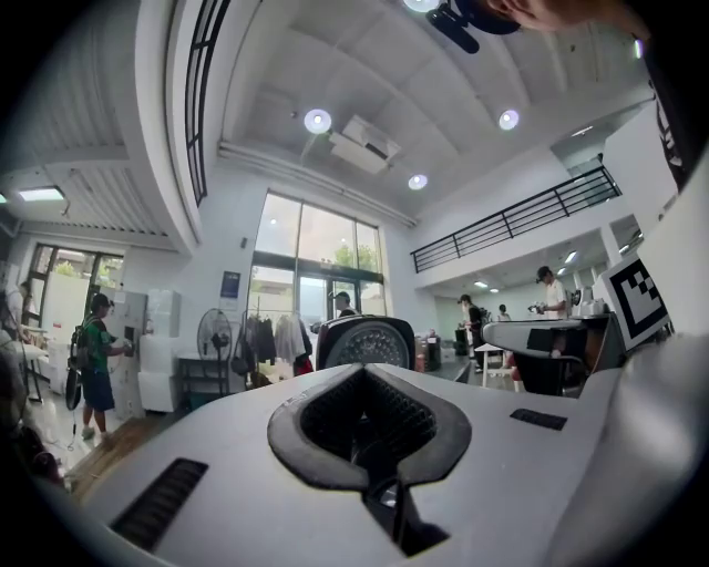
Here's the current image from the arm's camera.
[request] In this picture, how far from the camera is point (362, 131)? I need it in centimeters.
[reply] 298.2 centimeters
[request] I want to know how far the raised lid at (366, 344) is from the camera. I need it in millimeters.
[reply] 365 millimeters
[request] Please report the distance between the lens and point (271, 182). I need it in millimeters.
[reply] 3391 millimeters
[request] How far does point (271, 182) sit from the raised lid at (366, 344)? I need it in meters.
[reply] 4.469 meters
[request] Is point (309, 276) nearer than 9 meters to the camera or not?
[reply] yep
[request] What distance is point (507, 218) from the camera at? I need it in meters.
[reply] 3.325 meters
